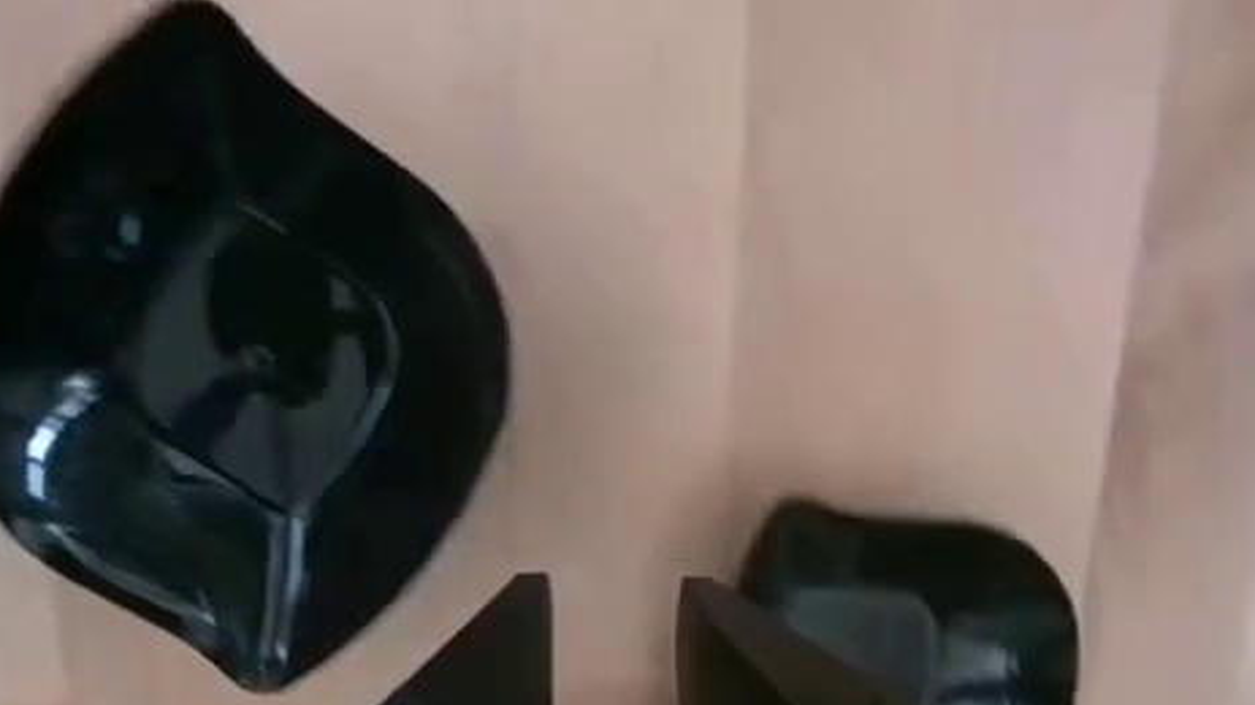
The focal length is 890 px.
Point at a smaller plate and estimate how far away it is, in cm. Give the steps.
Location: (933, 635)
Edge pixels: (775, 508), (1074, 684)
Span in the image = √((1074 - 775)² + (684 - 508)²) = 347 px
Physical span ≈ 6.9 cm
Depth = focal length × physical span / span in the image = 890 × 6.9 / 347 = 17.7 cm
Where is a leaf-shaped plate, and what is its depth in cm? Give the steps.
Location: (229, 405)
Edge pixels: (9, 180), (433, 547)
Span in the image = √((433 - 9)² + (547 - 180)²) = 561 px
Physical span ≈ 8.7 cm
Depth = focal length × physical span / span in the image = 890 × 8.7 / 561 = 13.8 cm
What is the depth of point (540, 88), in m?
0.169
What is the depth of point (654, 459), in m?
0.188
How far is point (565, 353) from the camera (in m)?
0.180
